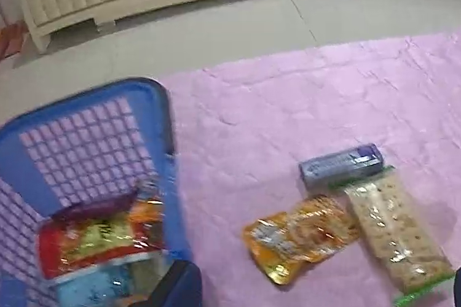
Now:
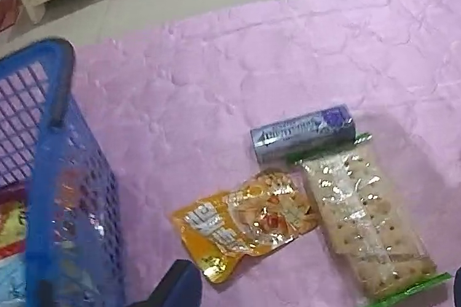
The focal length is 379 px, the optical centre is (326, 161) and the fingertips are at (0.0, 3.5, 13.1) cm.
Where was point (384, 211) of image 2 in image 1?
[411, 225]
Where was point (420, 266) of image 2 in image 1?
[440, 265]
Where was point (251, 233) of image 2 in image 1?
[306, 244]
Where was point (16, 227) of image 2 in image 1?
[97, 241]
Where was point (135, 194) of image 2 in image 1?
[200, 215]
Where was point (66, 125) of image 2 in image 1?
[174, 153]
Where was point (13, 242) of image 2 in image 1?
[93, 254]
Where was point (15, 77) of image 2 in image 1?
[99, 108]
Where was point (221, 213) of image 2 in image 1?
[282, 229]
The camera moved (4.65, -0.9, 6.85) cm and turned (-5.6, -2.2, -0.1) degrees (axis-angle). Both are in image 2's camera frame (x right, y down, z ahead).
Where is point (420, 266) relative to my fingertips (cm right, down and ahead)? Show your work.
Match in image 1: (440, 265)
Lens distortion: too large to triangulate
Depth ≈ 22.8 cm
Right of the camera ≈ 6.0 cm
Down from the camera ≈ 6.6 cm
From the fingertips = (right, down, depth) - fingertips = (6.0, 6.6, 22.8) - (0.0, 3.5, 13.1) = (6.0, 3.1, 9.7) cm
Is that point where the fingertips would close? no
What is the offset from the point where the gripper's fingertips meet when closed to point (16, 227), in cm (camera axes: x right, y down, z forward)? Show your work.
Match in image 1: (97, 241)
Lens distortion: too large to triangulate
Depth ≈ 19.4 cm
Right of the camera ≈ -21.5 cm
Down from the camera ≈ 4.6 cm
From the fingertips = (right, down, depth) - fingertips = (-21.5, 4.6, 19.4) - (0.0, 3.5, 13.1) = (-21.5, 1.1, 6.3) cm
Is that point where the fingertips would close? no
